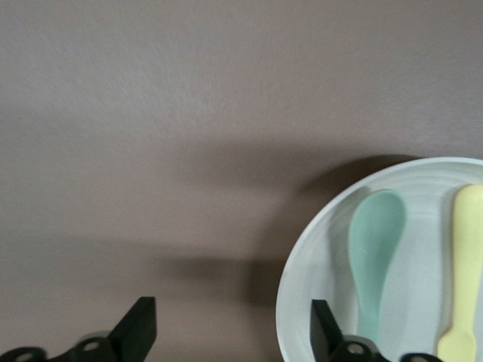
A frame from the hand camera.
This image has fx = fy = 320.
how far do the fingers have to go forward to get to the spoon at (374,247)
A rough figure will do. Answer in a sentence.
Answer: Only counting the approach direction, the spoon at (374,247) is forward of the fingertip plane by 5 centimeters.
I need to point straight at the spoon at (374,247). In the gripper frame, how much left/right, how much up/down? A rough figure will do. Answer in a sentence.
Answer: In the end effector's frame, pointing the fingers straight at the spoon at (374,247) calls for a shift of 9 centimeters to the right and 3 centimeters up.
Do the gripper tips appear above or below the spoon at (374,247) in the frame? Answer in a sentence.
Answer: The gripper tips appear below the spoon at (374,247) in the frame.
